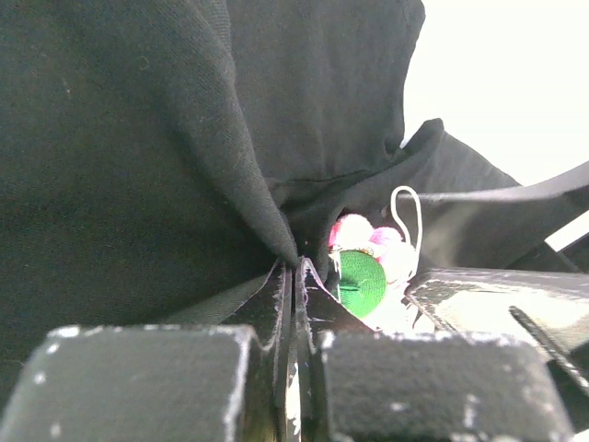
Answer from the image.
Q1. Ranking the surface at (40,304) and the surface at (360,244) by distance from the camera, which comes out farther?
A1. I think the surface at (360,244).

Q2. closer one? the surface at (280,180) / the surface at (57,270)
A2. The surface at (57,270) is nearer.

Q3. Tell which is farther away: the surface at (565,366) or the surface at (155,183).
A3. Looks like the surface at (565,366).

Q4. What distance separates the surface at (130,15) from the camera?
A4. Estimated at 3.4 in.

